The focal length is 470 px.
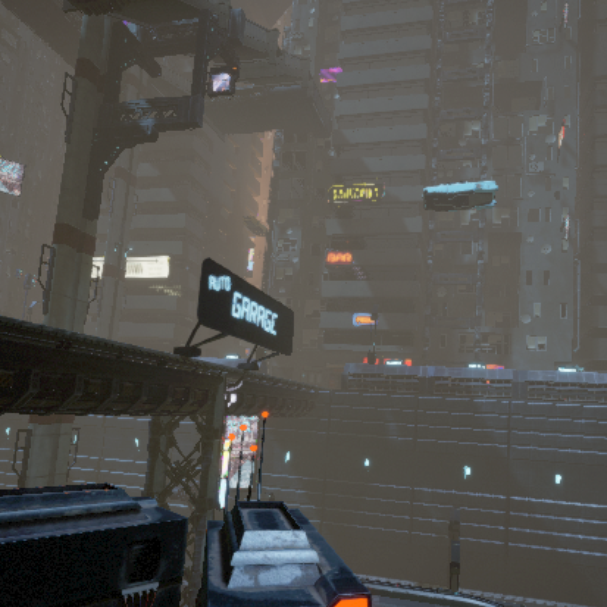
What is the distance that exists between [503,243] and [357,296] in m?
16.0

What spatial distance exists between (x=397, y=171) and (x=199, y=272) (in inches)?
995

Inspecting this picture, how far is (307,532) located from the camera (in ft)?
15.5

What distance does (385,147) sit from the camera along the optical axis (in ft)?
152

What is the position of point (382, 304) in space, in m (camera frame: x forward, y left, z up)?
(42.72, -7.40, -0.27)

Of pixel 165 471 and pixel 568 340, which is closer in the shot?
pixel 165 471

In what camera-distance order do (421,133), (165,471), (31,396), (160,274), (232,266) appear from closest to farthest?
(31,396) → (165,471) → (421,133) → (160,274) → (232,266)

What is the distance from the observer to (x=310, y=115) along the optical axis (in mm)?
46294

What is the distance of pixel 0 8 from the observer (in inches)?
2877

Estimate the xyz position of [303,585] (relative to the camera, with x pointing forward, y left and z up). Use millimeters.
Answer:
(3444, 0, -2204)

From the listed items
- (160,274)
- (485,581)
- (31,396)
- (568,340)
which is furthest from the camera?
(160,274)

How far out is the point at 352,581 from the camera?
3366 millimetres

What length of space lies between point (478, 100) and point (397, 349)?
27363 mm

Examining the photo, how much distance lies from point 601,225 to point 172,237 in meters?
44.0

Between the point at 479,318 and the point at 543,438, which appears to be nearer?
the point at 543,438

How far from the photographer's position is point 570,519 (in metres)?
25.5

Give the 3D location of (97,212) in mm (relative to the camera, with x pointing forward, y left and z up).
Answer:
(27077, 10636, 4575)

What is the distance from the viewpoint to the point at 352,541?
29587mm

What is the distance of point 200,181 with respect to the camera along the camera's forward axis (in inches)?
2247

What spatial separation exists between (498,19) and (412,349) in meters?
36.8

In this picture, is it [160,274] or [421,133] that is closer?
[421,133]

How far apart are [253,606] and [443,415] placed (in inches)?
1124

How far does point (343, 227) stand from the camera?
149 ft
